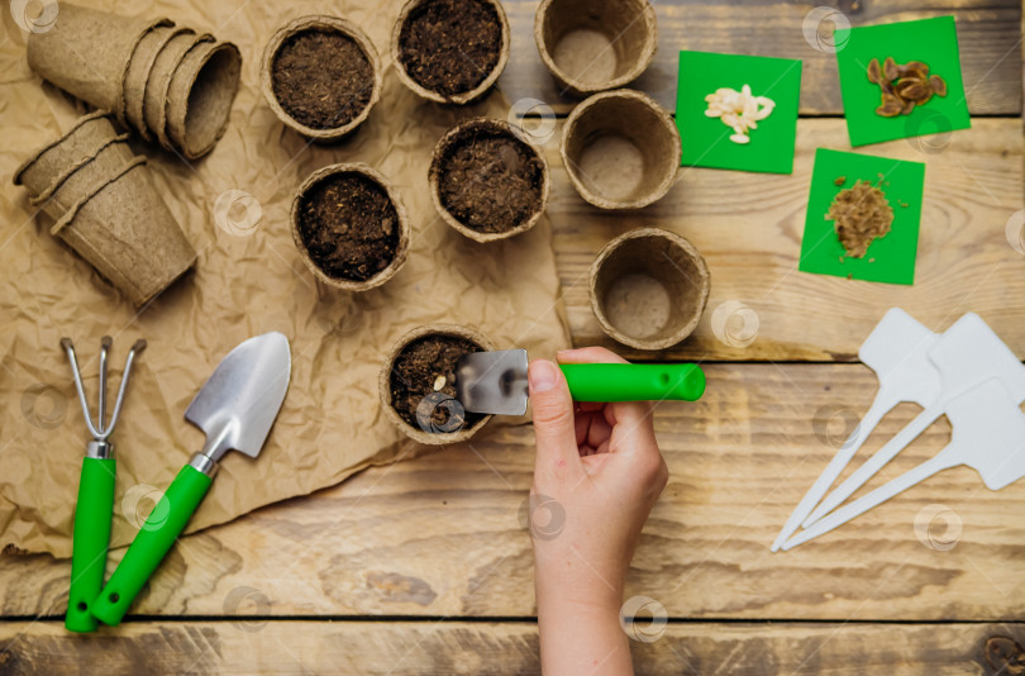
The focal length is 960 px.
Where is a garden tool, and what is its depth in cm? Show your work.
Pixel: (224, 428)
Endpoints: (103, 620), (280, 334)
Size in the image = sqrt((280 - 103)^2 + (620 - 334)^2) = 336 px
True size ≈ 21.4 cm
Depth = focal length * true size / size in the image = 960 * 21.4 / 336 = 61.1 cm
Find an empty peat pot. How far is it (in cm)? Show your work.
Pixel: (128, 234)
Endpoints: (94, 190), (168, 285)
Size in the image = sqrt((168 - 94)^2 + (285 - 190)^2) = 120 px
True size ≈ 7.4 cm
Depth = focal length * true size / size in the image = 960 * 7.4 / 120 = 59.2 cm
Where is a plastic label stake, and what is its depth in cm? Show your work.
Pixel: (896, 386)
Endpoints: (775, 551), (921, 325)
Size in the image = sqrt((921 - 775)^2 + (551 - 325)^2) = 269 px
True size ≈ 17.9 cm
Depth = focal length * true size / size in the image = 960 * 17.9 / 269 = 63.9 cm
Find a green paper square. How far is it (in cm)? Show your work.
Pixel: (882, 248)
Endpoints: (858, 279), (868, 155)
Size in the image = sqrt((868 - 858)^2 + (279 - 155)^2) = 124 px
True size ≈ 8.4 cm
Depth = focal length * true size / size in the image = 960 * 8.4 / 124 = 65.0 cm
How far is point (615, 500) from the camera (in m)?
0.564
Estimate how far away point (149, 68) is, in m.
0.592
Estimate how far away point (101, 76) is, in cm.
59.7
